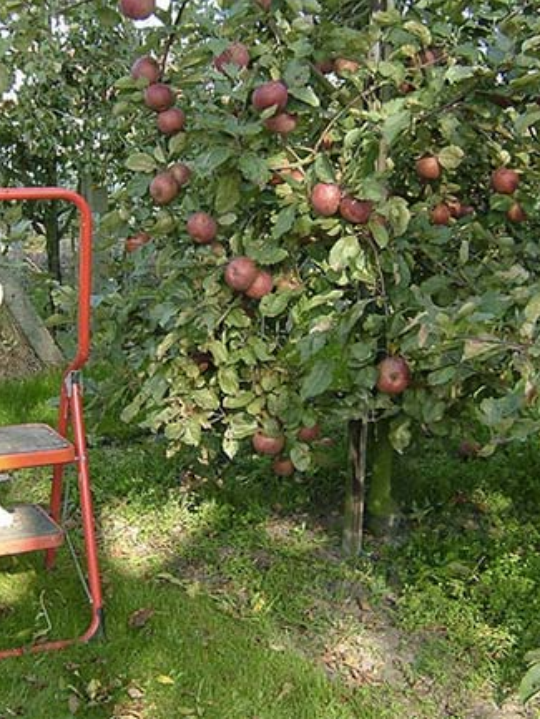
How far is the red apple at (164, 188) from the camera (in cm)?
279.9
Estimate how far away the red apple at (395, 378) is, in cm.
272.1
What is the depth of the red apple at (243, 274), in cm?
276.2
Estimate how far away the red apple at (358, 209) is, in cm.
255.7
